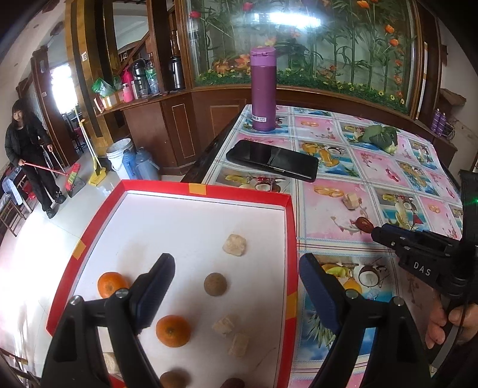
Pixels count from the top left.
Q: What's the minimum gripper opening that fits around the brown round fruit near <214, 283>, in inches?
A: Roughly 0.9 in.
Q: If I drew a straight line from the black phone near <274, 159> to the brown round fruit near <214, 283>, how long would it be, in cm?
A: Estimated: 24.5 cm.
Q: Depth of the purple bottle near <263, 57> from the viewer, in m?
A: The purple bottle near <263, 57> sits about 0.306 m away.
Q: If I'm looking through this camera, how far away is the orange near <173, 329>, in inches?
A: 4.7 in or so.
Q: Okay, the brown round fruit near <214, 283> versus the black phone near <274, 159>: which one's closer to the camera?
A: Pretty sure it's the brown round fruit.
